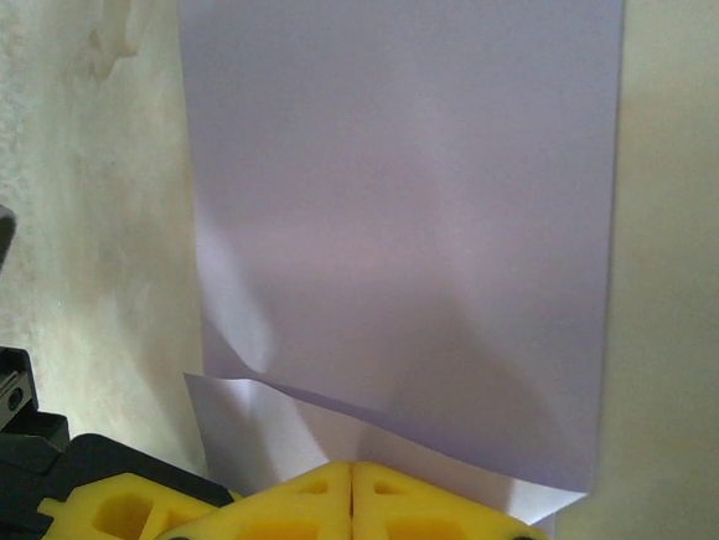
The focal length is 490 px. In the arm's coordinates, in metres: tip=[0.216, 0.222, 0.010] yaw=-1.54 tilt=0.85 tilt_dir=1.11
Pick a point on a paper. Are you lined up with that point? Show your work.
Paper: pixel (404, 224)
Spot straight below the gripper: (372, 481)
Error right in the picture ≈ 0.008 m
Error up in the picture ≈ 0.050 m
Picture right, in the arm's axes = (cos(yaw), sin(yaw)) = (cos(-1.54), sin(-1.54)) = (0.031, -1.000)
Picture up, in the arm's axes = (-sin(yaw), cos(yaw)) = (1.000, 0.031)
Move = error right * picture right + error up * picture up = 0.008 * (0.031, -1.000) + 0.050 * (1.000, 0.031) = (0.050, -0.006) m
Goal = tip + move = (0.216, 0.222) + (0.050, -0.006) = (0.266, 0.216) m
Distance to move = sqrt(0.050^2 + (-0.006)^2) = 0.050 m
Lined up (within 0.02 m)? 0.050 >= 0.02, so no
